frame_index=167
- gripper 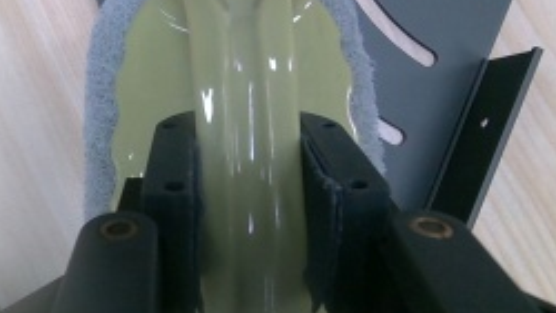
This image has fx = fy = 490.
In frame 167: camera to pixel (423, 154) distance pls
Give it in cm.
24.4 centimetres
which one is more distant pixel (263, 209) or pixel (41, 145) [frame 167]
Pixel (41, 145)
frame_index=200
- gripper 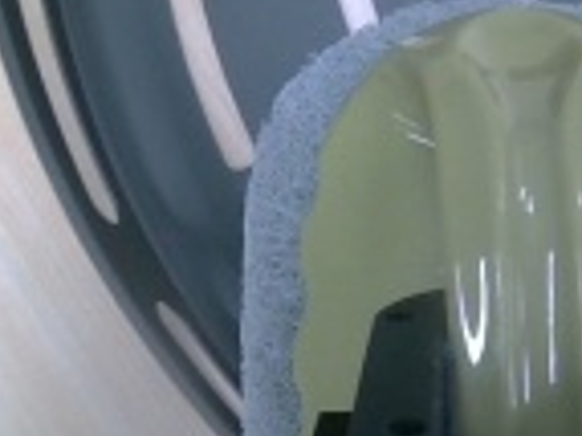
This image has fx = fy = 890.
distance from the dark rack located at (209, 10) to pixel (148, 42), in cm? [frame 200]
1.7 centimetres
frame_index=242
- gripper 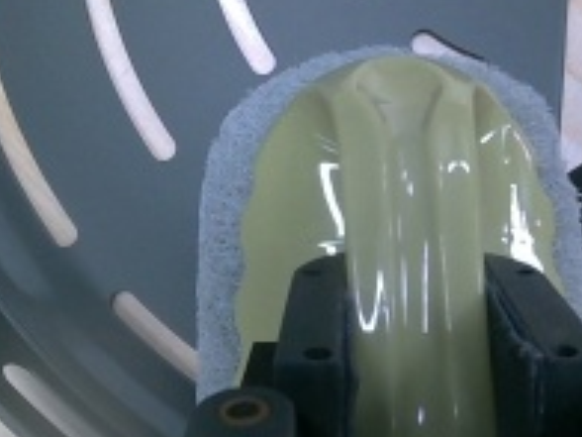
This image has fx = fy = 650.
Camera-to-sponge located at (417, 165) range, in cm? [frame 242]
9.5 centimetres
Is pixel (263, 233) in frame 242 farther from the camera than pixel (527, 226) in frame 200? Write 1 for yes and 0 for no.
1
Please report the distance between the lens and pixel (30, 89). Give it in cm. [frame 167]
21.6 centimetres
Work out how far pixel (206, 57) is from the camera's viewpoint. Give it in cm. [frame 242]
20.7 centimetres
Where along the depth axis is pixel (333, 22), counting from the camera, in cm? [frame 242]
20.2 centimetres
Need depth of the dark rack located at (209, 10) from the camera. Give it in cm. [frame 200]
22.9 centimetres
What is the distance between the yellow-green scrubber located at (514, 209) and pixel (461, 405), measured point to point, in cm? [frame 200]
2.1 centimetres
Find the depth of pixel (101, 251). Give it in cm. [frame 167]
6.4 centimetres
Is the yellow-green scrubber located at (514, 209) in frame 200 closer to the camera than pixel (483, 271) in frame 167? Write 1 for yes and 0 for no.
0
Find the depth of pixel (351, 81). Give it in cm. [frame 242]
10.6 centimetres
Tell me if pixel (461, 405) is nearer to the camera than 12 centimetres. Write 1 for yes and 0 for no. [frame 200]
1
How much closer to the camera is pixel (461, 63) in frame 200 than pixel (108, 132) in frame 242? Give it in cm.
10.6 centimetres
